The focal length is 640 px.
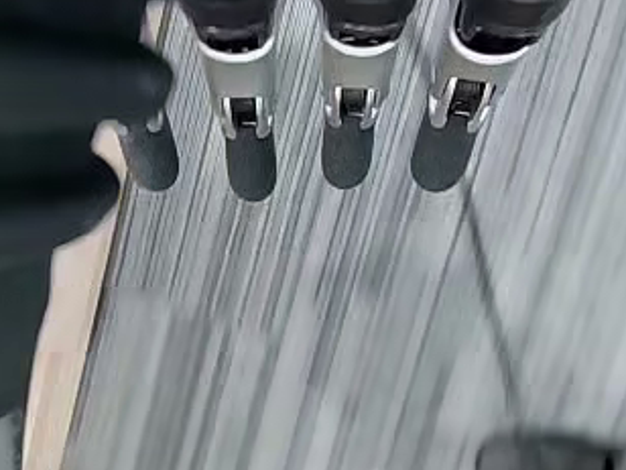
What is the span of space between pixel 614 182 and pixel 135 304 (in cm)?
46.0

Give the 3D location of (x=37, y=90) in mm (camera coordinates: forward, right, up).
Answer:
(56, -25, 13)

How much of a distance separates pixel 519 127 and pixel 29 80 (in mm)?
604

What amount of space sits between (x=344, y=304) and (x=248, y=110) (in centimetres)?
48.0

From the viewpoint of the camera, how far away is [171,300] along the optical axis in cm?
65.4

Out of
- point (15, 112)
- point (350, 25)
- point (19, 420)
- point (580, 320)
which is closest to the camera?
point (15, 112)

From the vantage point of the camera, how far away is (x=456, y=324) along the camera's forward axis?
612mm

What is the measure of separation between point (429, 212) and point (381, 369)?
153 mm

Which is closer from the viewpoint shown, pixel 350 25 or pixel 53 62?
pixel 53 62

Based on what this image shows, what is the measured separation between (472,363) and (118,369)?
1.167 feet

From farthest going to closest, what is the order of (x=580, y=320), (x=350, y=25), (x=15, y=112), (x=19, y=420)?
(x=580, y=320) → (x=350, y=25) → (x=19, y=420) → (x=15, y=112)

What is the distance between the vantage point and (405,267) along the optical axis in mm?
623

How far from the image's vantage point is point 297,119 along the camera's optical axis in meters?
0.651

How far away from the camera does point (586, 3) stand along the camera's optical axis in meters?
0.621

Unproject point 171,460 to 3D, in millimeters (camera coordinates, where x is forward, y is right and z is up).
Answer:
(639, -147, -236)

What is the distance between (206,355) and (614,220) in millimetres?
389

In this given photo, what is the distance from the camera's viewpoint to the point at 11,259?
0.196 ft

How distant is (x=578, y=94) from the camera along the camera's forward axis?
61.5 cm

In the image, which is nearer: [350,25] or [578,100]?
[350,25]

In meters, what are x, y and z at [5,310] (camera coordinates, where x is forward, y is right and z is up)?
(0.063, -0.032, -0.008)

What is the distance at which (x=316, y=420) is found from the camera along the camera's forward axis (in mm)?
622

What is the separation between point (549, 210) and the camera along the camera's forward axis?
61.0 centimetres
